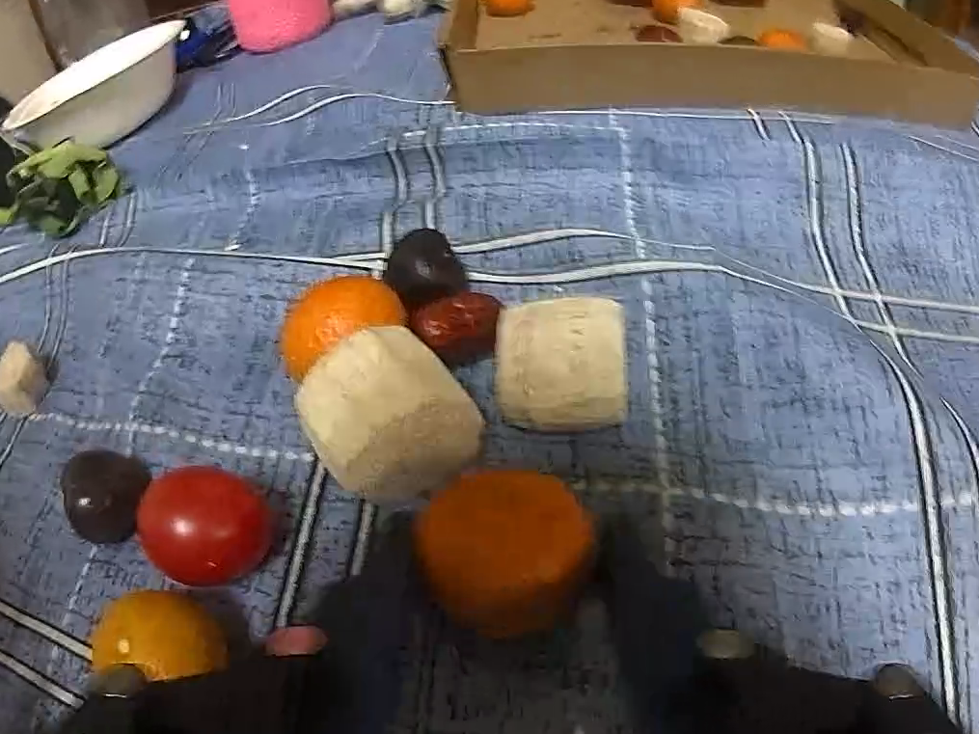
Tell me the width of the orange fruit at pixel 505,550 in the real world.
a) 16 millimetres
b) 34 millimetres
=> b
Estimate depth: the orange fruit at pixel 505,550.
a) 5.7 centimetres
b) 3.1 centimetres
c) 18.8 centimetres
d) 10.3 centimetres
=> d
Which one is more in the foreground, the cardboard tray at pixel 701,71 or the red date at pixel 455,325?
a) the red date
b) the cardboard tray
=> a
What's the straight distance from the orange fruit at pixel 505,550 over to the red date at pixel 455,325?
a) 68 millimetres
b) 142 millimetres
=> a
